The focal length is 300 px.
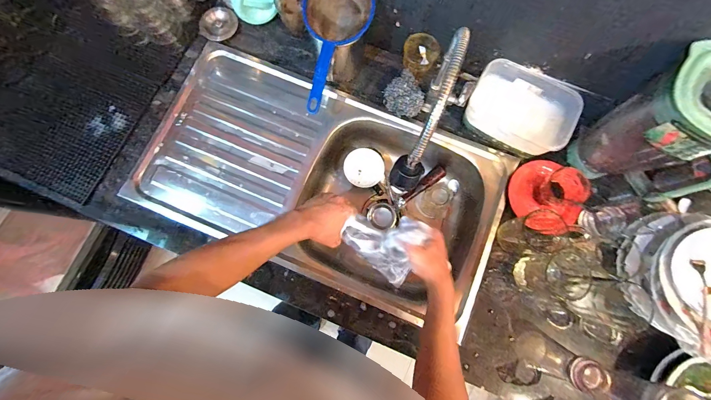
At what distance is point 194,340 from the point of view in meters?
0.55

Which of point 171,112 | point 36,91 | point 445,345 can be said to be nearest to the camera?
point 445,345

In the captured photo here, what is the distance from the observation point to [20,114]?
81.9 cm

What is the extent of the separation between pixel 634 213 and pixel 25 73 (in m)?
1.40

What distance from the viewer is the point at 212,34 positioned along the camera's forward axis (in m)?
0.71

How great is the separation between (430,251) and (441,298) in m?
0.07

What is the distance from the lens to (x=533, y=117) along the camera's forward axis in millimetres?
637

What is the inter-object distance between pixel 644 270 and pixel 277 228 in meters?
0.64

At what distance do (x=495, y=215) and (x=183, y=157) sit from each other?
672mm

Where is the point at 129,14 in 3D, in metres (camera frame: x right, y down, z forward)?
(-0.477, -0.392, 0.638)

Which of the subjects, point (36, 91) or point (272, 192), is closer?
point (272, 192)

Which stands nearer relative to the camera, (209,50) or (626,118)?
(626,118)

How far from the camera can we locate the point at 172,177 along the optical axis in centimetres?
63.9

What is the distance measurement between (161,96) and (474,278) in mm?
786

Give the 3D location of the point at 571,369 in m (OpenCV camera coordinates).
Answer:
(0.413, 0.324, 0.578)

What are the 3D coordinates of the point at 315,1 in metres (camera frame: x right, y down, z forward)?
(-0.078, -0.389, 0.593)

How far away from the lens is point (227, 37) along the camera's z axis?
0.71 m

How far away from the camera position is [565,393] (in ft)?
1.89

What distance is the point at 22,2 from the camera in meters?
0.66

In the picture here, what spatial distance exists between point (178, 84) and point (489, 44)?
2.244 ft

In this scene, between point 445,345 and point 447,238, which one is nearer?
point 445,345

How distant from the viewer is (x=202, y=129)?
675 millimetres

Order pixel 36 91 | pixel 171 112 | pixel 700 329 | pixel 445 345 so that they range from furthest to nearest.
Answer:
1. pixel 36 91
2. pixel 171 112
3. pixel 700 329
4. pixel 445 345
